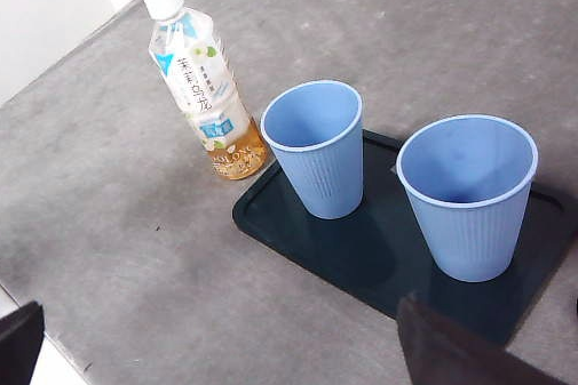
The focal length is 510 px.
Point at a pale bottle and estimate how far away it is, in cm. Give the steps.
Position in the image: (202, 86)
Edge pixels: (170, 94), (229, 69)
Size in pixels = sqrt((229 - 170)^2 + (94 - 69)^2) = 64 px
Physical size ≈ 5.8 cm
Depth = focal length * physical size / size in pixels = 510 * 5.8 / 64 = 46.2 cm
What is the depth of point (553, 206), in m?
0.41
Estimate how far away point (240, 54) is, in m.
0.71
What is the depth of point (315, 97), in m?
0.45
